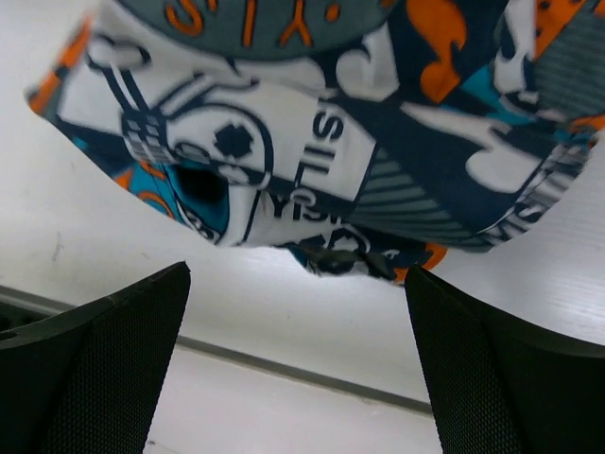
**Which is further into the scene, pixel (80, 251) or pixel (509, 113)?**
Pixel (80, 251).

**What distance separates pixel (334, 171) from the camera? Use mm.**
143 mm.

**Camera distance of pixel (149, 112)? Use mm.**
134 mm.

**Range to pixel (279, 134)? Use mm.**
137 mm.

